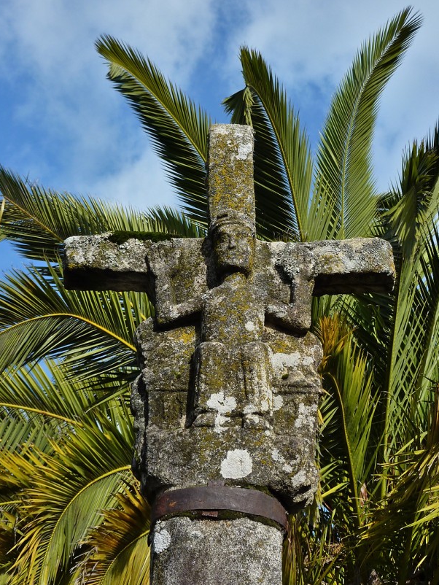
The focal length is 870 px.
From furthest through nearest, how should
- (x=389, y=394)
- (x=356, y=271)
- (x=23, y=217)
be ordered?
1. (x=23, y=217)
2. (x=389, y=394)
3. (x=356, y=271)

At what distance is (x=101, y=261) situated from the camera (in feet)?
15.4

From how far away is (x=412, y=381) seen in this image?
833 cm

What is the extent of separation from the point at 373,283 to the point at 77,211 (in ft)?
19.1

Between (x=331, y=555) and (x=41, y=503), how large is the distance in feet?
8.22

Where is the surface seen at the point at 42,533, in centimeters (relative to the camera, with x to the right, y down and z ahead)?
(-132, 180, 651)

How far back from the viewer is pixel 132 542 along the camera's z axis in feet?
21.2

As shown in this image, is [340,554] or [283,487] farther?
[340,554]

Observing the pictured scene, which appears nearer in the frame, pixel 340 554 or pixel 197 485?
pixel 197 485

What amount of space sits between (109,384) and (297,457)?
232 inches

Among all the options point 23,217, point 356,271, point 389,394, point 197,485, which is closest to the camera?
point 197,485

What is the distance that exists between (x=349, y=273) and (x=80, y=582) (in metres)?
3.16

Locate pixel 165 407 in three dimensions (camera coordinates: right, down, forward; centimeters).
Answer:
(-26, 55, 419)

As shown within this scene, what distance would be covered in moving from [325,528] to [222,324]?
3.85 meters

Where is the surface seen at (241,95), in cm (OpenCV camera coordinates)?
(24, -224, 989)

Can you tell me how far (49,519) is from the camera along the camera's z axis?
21.8 ft

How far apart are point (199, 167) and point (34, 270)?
230 centimetres

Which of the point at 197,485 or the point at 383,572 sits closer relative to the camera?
the point at 197,485

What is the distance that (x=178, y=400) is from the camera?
13.8 ft

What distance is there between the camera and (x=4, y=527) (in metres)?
7.14

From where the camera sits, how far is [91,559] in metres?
6.34

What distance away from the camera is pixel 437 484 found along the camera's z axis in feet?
20.2

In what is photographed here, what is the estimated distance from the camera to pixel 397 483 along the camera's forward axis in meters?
6.96
